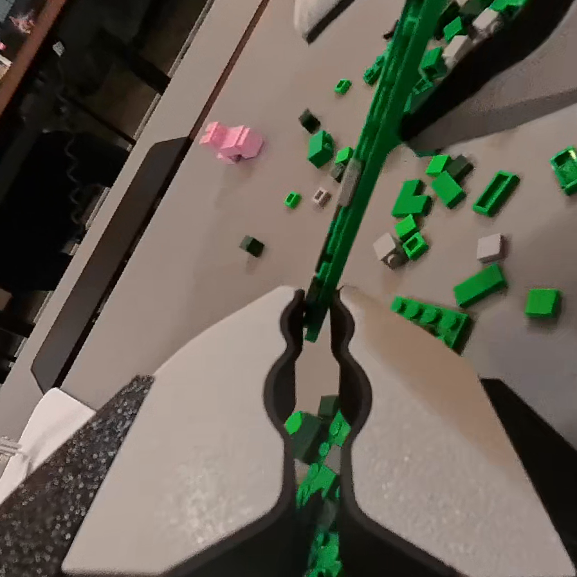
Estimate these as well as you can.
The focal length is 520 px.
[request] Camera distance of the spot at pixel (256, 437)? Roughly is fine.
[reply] 8 centimetres
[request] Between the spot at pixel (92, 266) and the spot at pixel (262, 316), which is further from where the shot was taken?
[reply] the spot at pixel (92, 266)
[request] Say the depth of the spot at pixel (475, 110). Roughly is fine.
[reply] 11 centimetres
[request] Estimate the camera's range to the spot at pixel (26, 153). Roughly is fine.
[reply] 152 centimetres
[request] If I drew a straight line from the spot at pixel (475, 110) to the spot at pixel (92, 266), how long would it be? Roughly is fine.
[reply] 46 centimetres
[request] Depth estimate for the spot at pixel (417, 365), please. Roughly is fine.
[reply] 10 centimetres
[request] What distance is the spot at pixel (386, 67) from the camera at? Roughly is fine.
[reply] 10 centimetres
